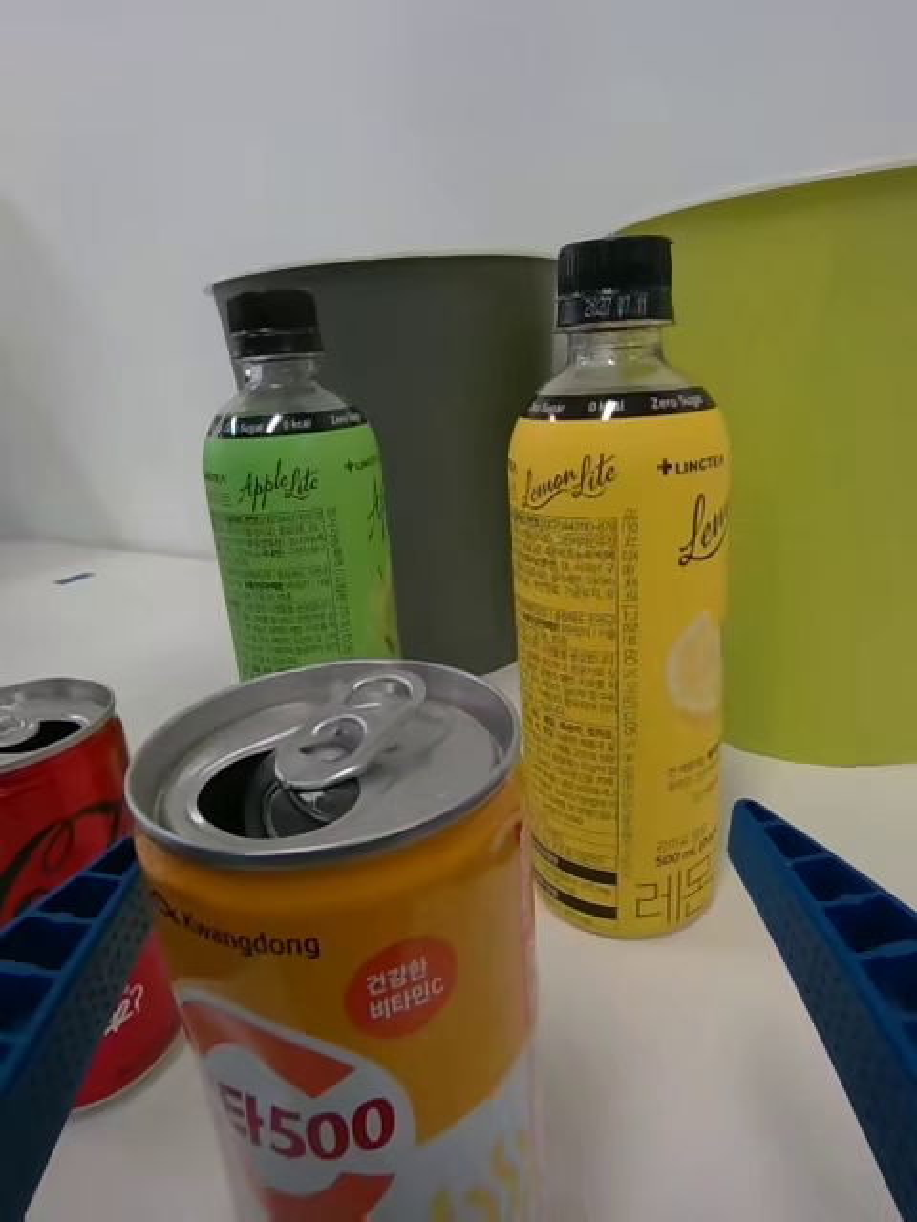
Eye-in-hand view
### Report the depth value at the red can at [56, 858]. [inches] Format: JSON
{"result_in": 6.9}

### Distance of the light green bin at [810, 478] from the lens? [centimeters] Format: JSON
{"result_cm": 28.8}

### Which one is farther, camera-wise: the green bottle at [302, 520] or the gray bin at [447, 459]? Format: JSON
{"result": "gray bin"}

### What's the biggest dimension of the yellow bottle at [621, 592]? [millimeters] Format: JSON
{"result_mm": 207}

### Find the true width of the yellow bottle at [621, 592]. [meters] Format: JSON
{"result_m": 0.060}

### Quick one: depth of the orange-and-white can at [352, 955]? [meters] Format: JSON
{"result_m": 0.081}

